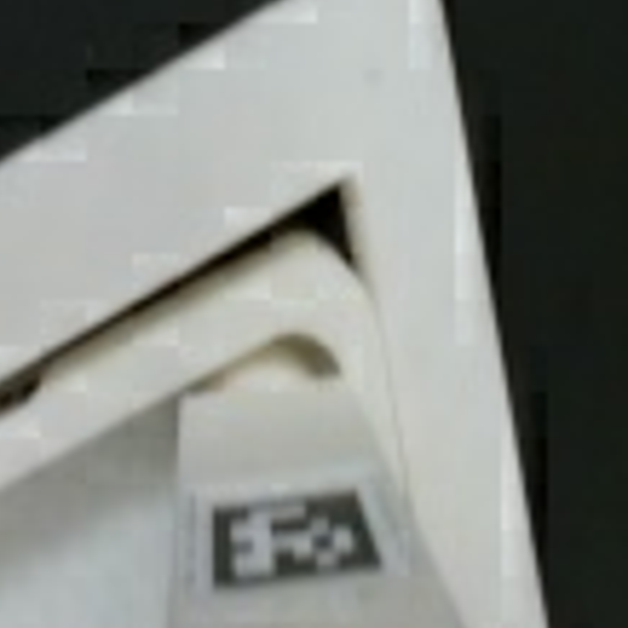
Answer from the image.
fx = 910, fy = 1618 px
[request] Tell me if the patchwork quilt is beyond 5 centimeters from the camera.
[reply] There isn't a patchwork quilt in this view.
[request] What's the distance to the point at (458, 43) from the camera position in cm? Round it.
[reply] 19 centimeters
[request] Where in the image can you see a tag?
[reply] (290, 532)
